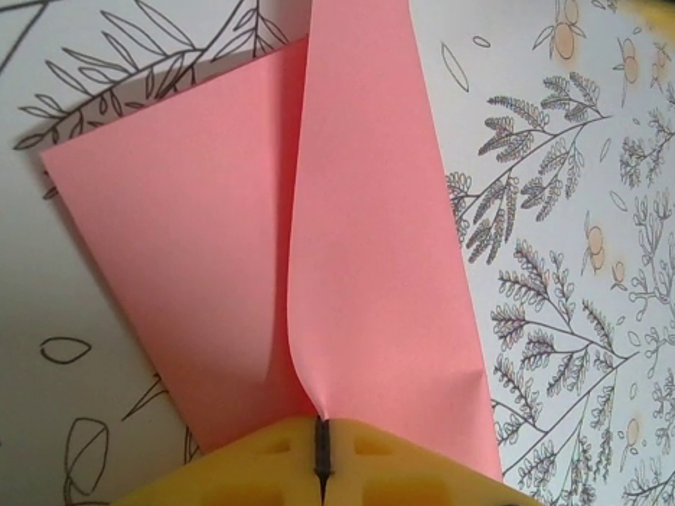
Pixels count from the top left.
<question>Which is more close to camera, the point at (649, 30) or the point at (543, 118)? Reply in plain English.</question>
<answer>The nearer to the camera, of the point at (649, 30) and the point at (543, 118), is the point at (543, 118).</answer>
<question>Distance of the point at (505, 29) from camera < 200 millimetres?</question>
<answer>Yes.</answer>
<question>What's the camera depth reading for the point at (286, 407)? Reply in plain English.</question>
<answer>From the viewpoint of this photo, the point at (286, 407) is 92 millimetres away.</answer>
<question>The point at (80, 104) is how far from the camera? Reply in plain English.</question>
<answer>From where the picture was taken, the point at (80, 104) is about 72 millimetres away.</answer>
